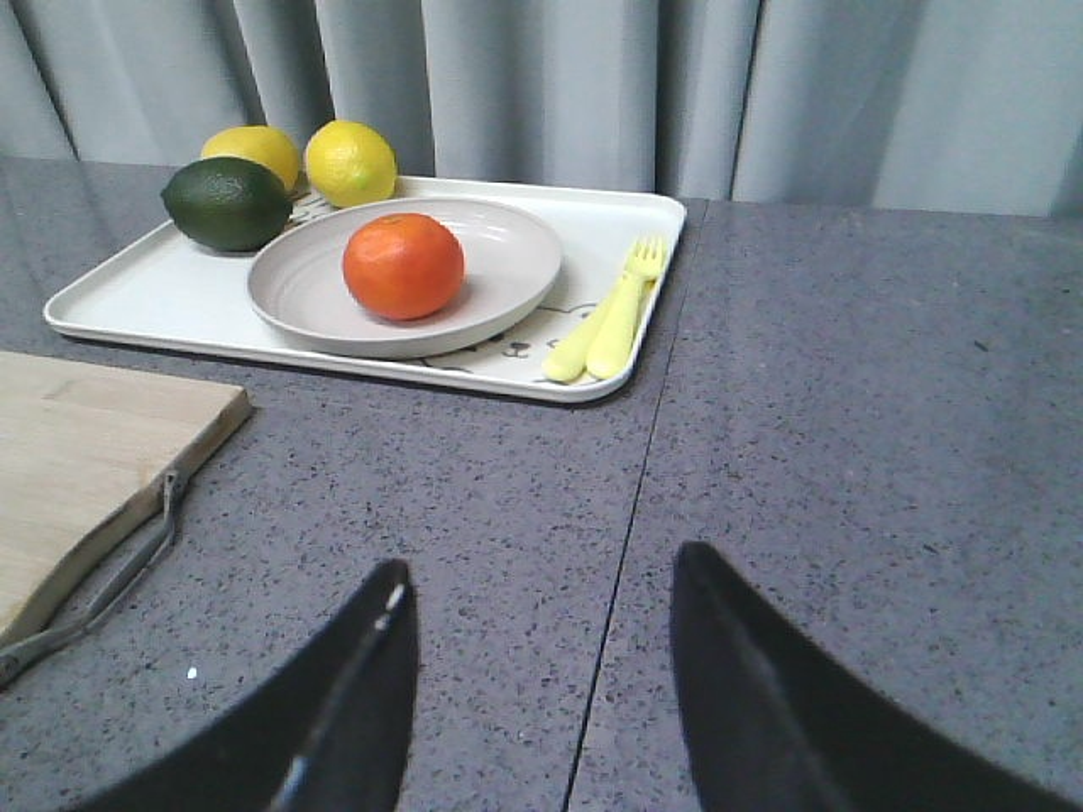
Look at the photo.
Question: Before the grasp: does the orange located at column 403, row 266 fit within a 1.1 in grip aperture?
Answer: No

